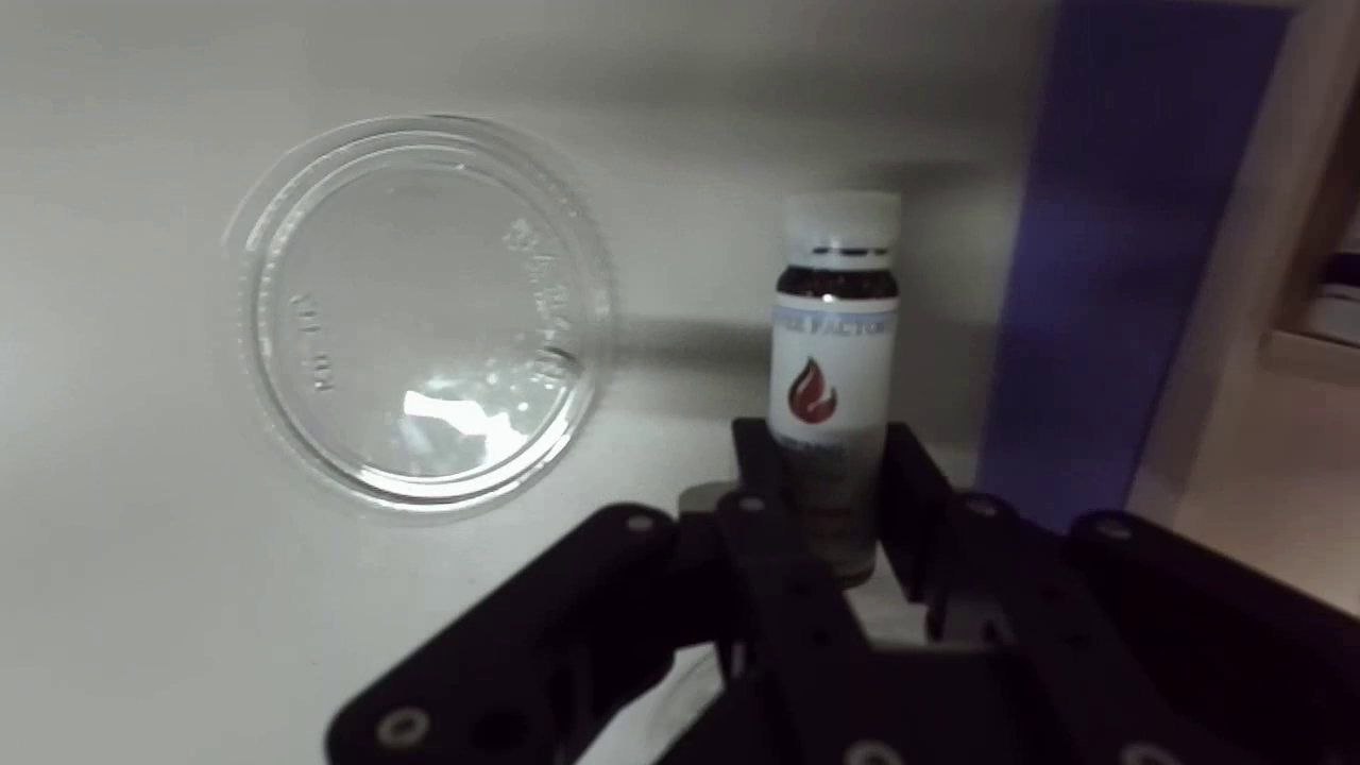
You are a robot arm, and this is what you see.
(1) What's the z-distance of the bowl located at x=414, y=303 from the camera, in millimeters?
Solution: About 243 mm.
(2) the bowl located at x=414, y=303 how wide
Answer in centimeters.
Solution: That'd be about 11.9 cm.
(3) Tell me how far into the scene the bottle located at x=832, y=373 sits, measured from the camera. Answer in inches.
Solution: 5.9 in from the camera.
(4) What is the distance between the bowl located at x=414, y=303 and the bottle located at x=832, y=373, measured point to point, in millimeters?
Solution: Estimated: 148 mm.
